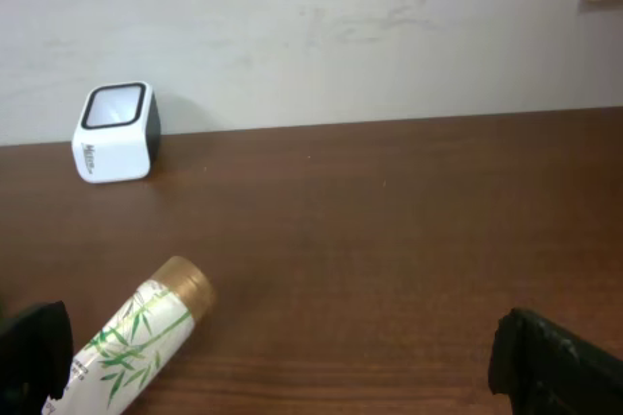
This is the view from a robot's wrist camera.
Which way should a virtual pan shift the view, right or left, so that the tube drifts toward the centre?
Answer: left
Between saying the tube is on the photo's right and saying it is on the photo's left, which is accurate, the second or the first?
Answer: the second
